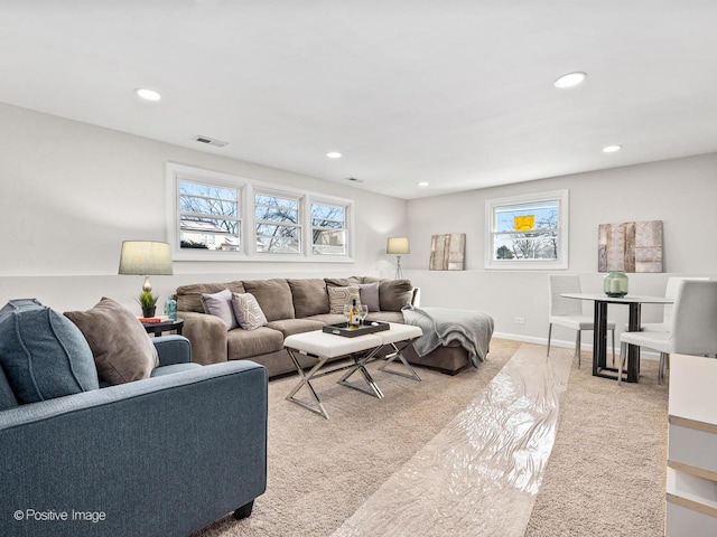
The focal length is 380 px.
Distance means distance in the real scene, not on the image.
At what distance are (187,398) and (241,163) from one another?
361cm

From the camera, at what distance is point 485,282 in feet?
18.6

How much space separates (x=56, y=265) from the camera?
315cm

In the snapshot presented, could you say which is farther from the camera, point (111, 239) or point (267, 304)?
point (267, 304)

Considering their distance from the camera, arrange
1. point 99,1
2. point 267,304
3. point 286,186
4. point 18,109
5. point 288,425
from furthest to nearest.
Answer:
point 286,186 → point 267,304 → point 18,109 → point 288,425 → point 99,1

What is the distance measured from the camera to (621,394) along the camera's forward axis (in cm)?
313

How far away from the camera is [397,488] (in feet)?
5.91

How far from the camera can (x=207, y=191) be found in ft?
14.0

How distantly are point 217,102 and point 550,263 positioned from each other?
4.62 m

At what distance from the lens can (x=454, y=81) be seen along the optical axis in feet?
8.18

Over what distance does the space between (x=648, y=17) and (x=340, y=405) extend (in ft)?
9.65

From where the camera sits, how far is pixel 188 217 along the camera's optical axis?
4.09 m

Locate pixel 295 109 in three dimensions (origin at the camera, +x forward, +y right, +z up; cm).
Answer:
(297, -50, 126)

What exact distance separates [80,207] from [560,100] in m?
4.01

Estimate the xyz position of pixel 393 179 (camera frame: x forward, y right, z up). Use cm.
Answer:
(531, 50, 126)

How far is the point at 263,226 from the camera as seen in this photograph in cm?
477

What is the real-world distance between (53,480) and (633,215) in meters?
5.57

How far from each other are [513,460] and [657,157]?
4.00 meters

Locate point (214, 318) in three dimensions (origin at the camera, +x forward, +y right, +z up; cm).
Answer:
(321, -123, -43)

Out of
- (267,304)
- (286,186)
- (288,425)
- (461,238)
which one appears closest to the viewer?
(288,425)

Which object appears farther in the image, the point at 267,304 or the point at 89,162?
the point at 267,304

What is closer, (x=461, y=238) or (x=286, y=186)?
(x=286, y=186)

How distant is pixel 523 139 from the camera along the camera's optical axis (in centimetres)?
361
